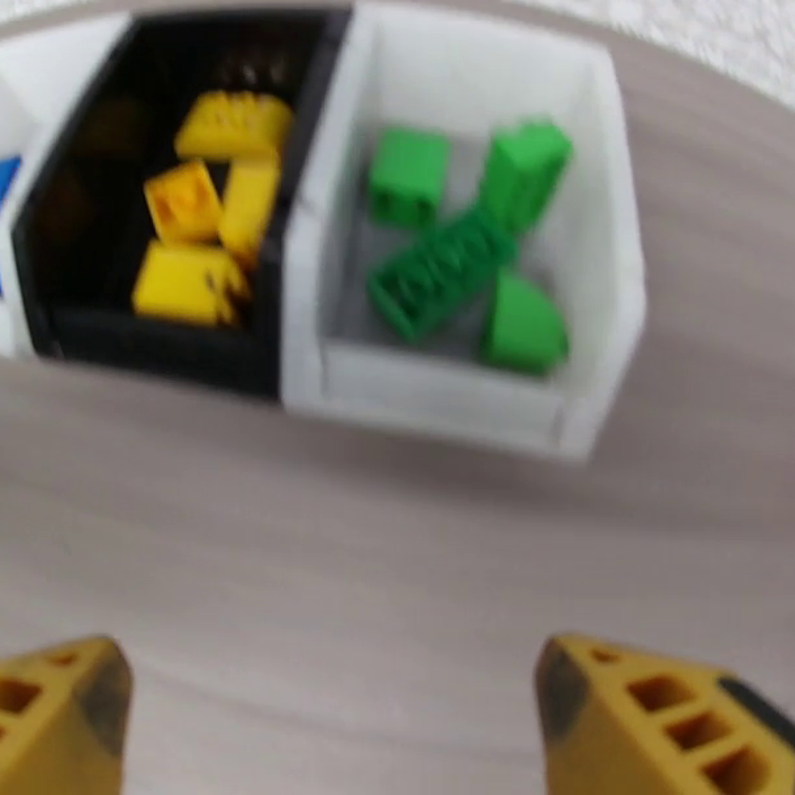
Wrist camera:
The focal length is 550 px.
Query: Answer right or left: where is the black bin seen at (84, 230) relative to the yellow brick seen at (225, 126) in the photo?
Result: Left
Query: Would the fingertips overshoot the black bin seen at (84, 230) if the gripper advanced 50 cm? Yes or no?
Result: Yes
Query: Which of these two is closer to the gripper's fingertips: the green lego seen at (411, 161) or the green studded plastic brick seen at (425, 283)?
Result: The green studded plastic brick
Query: With respect to the picture, does the yellow brick seen at (225, 126) head down or up to reach the green studded plastic brick seen at (425, 283)?
Result: Down
